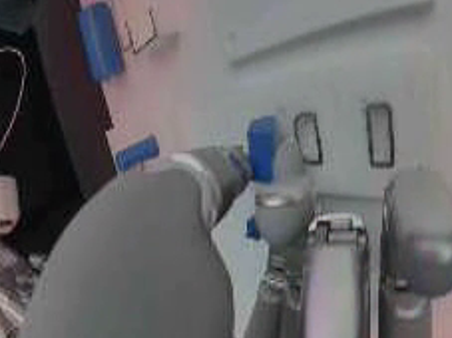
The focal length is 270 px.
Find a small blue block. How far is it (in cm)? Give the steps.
Location: (102, 46)
Endpoints: (93, 5), (107, 77)
Apparent size = sqrt((107 - 93)**2 + (77 - 5)**2) = 73 px
True size ~ 5.8 cm
Distance from the camera = focal length * true size / apparent size = 270 * 5.8 / 73 = 21.5 cm
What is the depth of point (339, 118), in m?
0.116
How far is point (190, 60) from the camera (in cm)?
17.4
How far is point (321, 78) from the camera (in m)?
0.116
